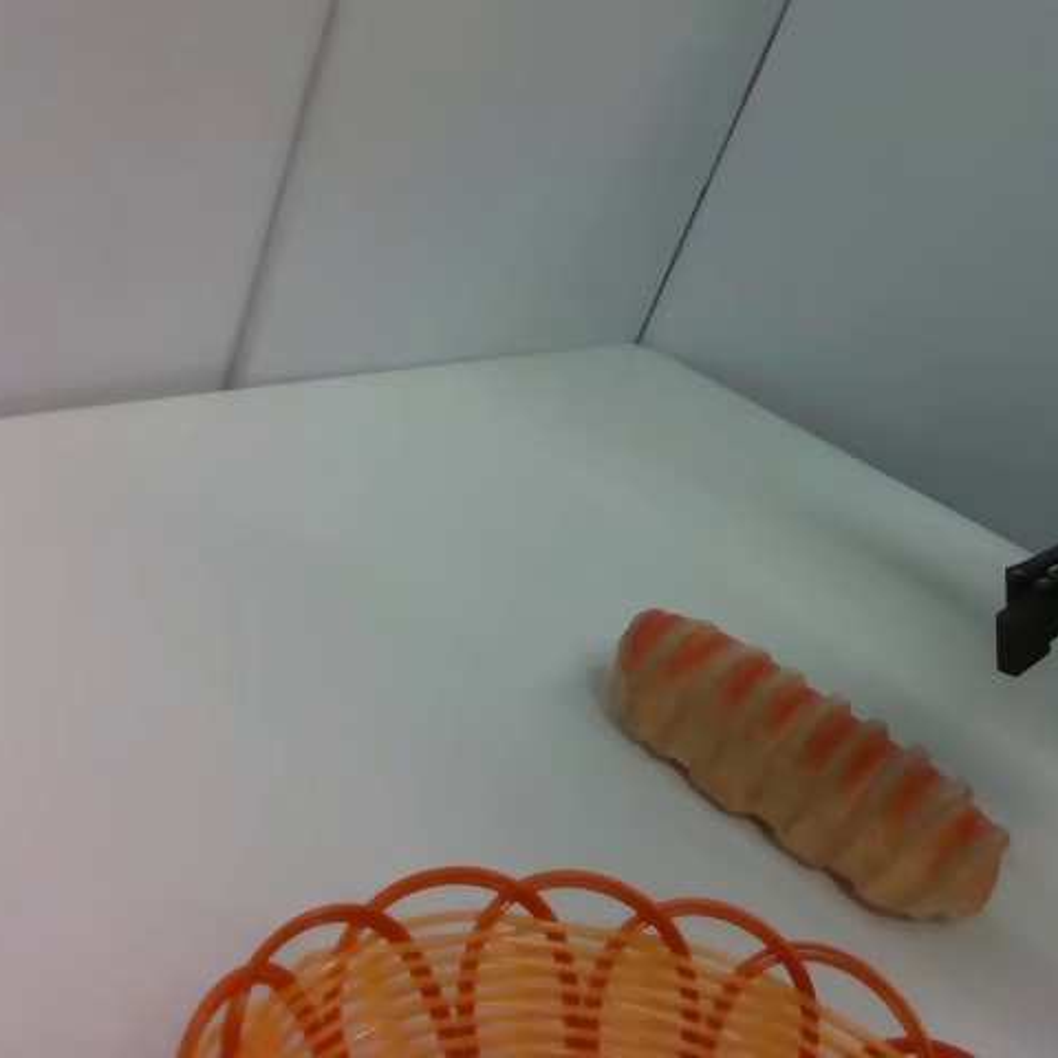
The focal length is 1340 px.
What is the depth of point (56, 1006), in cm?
28.4
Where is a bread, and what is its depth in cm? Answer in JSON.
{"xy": [858, 805], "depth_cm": 42.8}
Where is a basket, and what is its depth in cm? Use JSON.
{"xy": [545, 1003], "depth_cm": 30.3}
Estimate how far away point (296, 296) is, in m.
0.606
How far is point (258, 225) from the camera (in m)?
0.559
